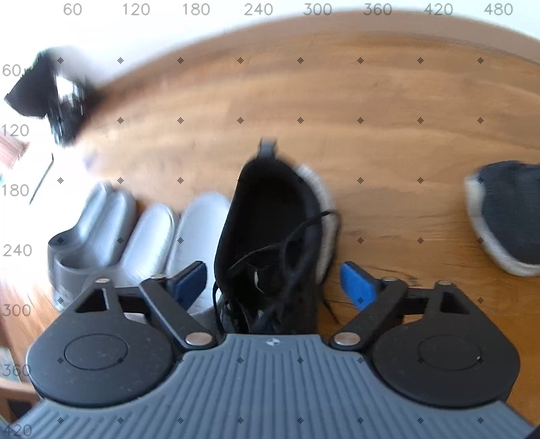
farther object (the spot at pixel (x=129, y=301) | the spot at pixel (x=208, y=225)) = spot at pixel (x=208, y=225)
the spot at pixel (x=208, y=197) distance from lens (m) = 0.283
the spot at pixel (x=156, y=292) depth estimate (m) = 0.083
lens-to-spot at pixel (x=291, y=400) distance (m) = 0.037
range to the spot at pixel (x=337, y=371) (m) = 0.045
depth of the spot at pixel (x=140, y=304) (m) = 0.082
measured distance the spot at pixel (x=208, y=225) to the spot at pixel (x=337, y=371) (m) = 0.239
